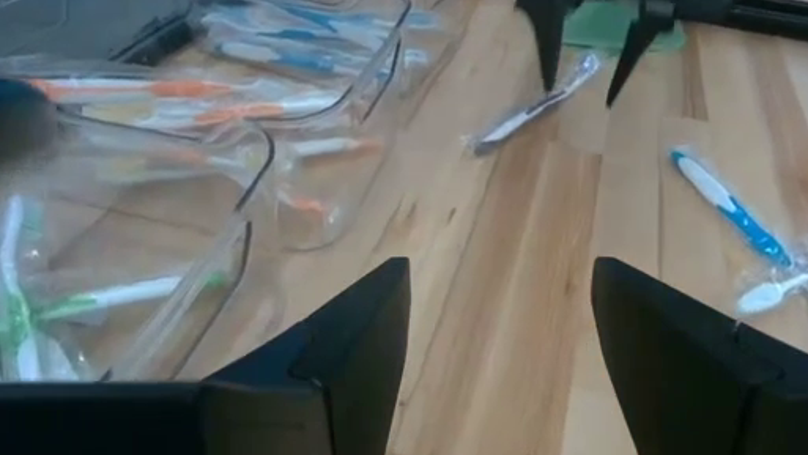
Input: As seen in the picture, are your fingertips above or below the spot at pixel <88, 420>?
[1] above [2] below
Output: 1
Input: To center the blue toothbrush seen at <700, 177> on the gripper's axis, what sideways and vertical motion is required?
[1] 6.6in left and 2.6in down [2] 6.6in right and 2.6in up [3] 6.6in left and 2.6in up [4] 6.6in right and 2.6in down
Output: 4
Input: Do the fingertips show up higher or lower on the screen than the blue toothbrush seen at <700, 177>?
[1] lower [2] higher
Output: 1
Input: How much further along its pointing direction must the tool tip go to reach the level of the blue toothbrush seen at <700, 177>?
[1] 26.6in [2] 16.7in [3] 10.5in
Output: 3
